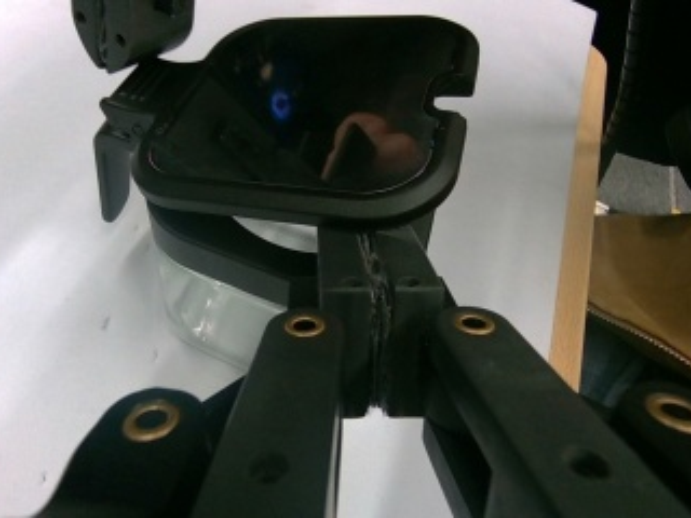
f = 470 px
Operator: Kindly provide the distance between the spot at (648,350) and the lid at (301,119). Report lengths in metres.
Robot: Best guess: 0.256 metres.
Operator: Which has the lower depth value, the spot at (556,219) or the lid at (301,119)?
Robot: The lid at (301,119) is nearer the lens.
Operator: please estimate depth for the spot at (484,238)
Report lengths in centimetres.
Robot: It's about 24.3 centimetres away.
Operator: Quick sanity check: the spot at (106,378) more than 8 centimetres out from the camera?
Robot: yes
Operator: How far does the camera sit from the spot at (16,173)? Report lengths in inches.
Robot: Close to 7.6 inches.
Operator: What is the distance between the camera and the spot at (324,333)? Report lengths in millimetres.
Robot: Somewhere near 75 millimetres.
